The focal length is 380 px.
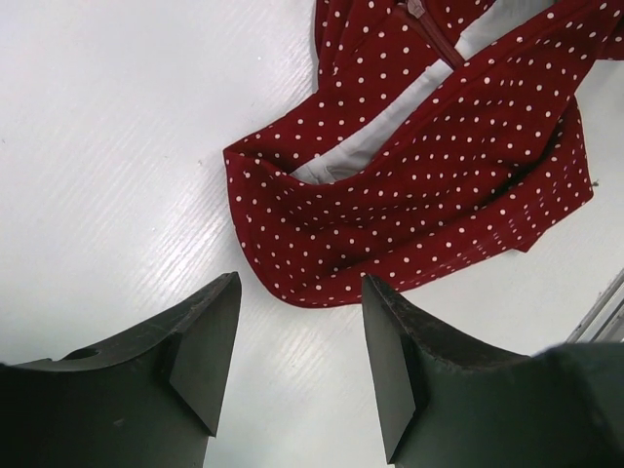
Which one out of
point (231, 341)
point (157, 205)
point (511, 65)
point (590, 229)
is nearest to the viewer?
point (231, 341)

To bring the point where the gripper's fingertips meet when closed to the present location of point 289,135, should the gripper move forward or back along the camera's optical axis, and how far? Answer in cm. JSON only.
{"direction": "forward", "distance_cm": 8.8}

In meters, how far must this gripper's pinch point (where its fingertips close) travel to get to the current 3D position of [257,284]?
0.129

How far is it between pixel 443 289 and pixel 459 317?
0.028 m

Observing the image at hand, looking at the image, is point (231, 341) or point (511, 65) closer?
point (231, 341)

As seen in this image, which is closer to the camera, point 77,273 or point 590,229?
point 77,273

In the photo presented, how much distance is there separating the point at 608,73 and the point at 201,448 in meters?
0.364

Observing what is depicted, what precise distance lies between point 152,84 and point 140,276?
0.129 meters

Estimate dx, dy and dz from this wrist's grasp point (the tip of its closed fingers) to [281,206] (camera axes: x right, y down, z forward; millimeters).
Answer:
(-16, -37, 94)

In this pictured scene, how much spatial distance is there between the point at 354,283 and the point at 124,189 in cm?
16.5

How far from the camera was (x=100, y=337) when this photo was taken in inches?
10.34

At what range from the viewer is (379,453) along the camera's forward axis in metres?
0.302

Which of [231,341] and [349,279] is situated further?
[349,279]

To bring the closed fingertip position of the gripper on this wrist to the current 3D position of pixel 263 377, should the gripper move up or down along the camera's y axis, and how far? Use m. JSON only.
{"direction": "down", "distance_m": 0.086}

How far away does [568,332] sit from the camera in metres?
0.313

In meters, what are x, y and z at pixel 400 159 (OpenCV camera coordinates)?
(0.053, -0.050, 0.237)

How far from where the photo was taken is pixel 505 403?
0.151ft

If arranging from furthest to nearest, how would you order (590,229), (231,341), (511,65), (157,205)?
1. (590,229)
2. (157,205)
3. (511,65)
4. (231,341)

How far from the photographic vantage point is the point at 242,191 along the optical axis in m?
0.237

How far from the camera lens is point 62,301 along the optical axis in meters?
0.257

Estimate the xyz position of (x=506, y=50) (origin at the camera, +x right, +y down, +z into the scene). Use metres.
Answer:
(0.110, -0.109, 0.217)

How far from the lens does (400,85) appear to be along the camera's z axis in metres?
0.232

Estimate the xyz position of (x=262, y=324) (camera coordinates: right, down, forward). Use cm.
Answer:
(-3.8, 6.1, 27.7)

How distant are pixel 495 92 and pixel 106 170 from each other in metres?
0.252

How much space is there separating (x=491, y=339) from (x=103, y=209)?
0.304 metres

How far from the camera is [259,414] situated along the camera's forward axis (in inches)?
11.21

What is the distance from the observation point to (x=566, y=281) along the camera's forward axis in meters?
0.306
